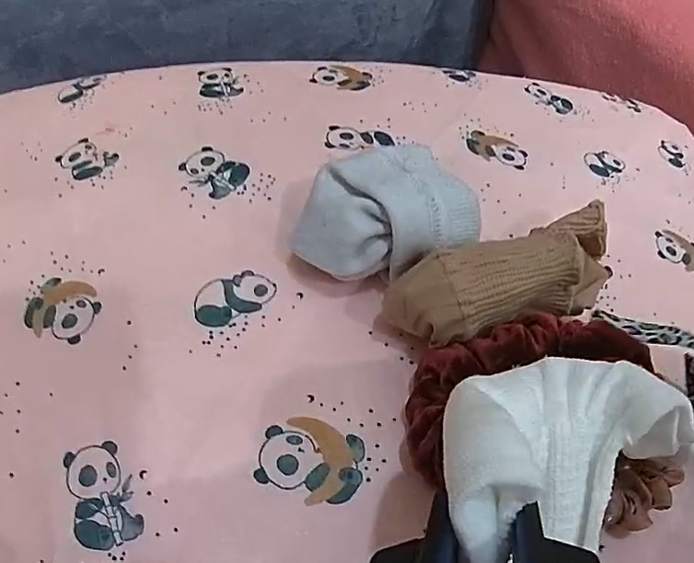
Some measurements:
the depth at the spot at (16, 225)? 22.5 cm
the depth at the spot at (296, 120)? 28.1 cm
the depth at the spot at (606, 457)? 12.4 cm
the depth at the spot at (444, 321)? 18.2 cm
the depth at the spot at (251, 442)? 17.6 cm
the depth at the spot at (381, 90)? 31.2 cm
